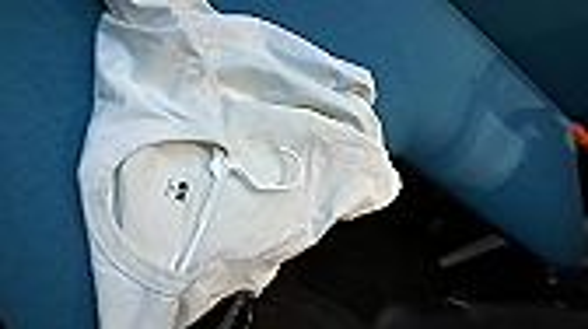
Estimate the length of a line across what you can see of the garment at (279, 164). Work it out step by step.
Real size ≈ 41.7 cm
Edges: (82, 164), (390, 164)
Apparent size = 390 - 82 = 308 px
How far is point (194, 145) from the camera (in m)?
0.376
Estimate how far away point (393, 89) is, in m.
0.621
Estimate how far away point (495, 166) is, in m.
0.728
